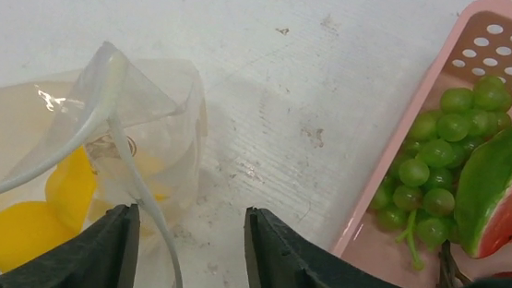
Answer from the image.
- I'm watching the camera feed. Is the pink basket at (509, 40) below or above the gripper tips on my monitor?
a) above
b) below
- a
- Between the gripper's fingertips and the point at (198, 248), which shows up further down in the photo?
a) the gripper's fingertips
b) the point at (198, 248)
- b
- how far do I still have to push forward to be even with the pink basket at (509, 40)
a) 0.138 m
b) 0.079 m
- a
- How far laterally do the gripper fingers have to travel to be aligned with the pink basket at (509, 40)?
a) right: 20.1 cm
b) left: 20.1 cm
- a
